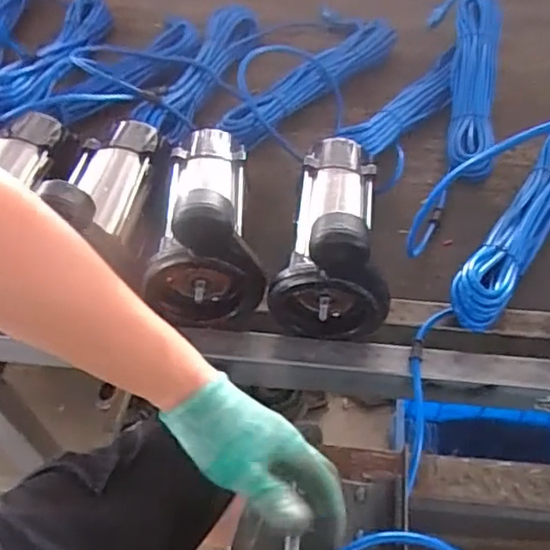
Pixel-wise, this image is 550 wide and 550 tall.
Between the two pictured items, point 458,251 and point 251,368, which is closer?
point 251,368

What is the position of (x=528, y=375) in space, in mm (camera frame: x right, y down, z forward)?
(265, 105, 622)

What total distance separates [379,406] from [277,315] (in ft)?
2.744

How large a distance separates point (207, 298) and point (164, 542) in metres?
0.244

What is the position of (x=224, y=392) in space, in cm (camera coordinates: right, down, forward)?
(-3.7, 8.9, 47.5)

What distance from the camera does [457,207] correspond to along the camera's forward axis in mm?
782

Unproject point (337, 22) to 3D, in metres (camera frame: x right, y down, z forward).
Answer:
(0.103, -0.413, 0.977)

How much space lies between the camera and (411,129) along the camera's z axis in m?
0.834

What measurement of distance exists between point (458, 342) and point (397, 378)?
0.080 meters

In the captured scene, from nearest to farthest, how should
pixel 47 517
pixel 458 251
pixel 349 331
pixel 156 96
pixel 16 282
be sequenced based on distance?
pixel 16 282 < pixel 47 517 < pixel 349 331 < pixel 458 251 < pixel 156 96

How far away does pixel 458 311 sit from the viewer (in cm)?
64.1

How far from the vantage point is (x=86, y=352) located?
45.9cm

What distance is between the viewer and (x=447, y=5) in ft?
3.146

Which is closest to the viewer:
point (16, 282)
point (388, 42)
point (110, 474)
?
point (16, 282)

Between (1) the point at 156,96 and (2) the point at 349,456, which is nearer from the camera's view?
(2) the point at 349,456

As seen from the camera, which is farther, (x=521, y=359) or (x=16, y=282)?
(x=521, y=359)

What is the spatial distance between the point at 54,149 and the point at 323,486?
510 mm

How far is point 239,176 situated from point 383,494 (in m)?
0.387

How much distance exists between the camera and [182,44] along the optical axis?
95.6 cm

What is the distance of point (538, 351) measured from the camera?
2.099 feet

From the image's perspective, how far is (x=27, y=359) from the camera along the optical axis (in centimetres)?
70.0

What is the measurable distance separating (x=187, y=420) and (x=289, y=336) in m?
0.221

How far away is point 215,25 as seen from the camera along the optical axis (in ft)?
3.125
